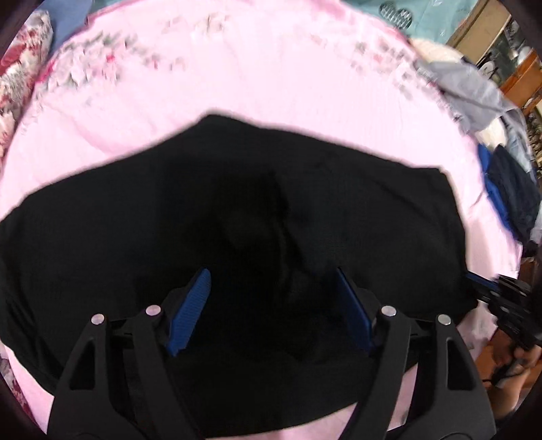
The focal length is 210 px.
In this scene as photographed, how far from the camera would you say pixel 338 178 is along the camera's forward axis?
0.158 m

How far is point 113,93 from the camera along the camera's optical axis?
0.156 metres

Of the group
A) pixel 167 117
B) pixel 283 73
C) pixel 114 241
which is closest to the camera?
pixel 114 241

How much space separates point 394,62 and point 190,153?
1.538 ft

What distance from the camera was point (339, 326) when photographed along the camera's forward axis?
5.16 inches

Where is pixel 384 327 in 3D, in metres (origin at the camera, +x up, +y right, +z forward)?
(-0.043, 0.044, 0.064)

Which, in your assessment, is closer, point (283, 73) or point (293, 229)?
point (293, 229)

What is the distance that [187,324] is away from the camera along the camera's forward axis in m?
0.079

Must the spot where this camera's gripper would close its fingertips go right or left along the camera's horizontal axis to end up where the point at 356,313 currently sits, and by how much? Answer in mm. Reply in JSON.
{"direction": "right", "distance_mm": 39}

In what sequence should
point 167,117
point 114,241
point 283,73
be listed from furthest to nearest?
point 283,73 → point 167,117 → point 114,241

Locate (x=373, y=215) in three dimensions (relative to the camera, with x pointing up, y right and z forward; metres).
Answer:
(0.000, 0.084, 0.157)

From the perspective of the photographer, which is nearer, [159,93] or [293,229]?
[293,229]

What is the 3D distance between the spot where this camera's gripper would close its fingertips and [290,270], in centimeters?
1.3

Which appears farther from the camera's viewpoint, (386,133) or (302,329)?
(386,133)

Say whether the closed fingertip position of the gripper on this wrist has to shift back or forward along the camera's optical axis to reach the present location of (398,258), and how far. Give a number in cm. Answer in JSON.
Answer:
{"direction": "forward", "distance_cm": 2.1}

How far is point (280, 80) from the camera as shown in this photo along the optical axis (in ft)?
0.669

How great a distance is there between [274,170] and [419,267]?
0.158 m

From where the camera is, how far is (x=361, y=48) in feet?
0.922

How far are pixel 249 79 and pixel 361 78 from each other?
7.06 inches

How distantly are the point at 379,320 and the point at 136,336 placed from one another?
0.305 ft

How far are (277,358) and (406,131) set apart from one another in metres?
0.307

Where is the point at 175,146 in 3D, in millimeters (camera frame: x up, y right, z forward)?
(54, -74, 144)

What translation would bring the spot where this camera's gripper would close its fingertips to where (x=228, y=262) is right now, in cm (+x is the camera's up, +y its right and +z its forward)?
(0.4, -2.8, 0.2)

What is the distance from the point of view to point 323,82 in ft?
0.721

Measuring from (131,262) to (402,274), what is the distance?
0.705ft

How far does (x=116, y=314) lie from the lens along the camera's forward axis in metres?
0.107

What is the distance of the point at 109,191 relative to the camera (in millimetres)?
129
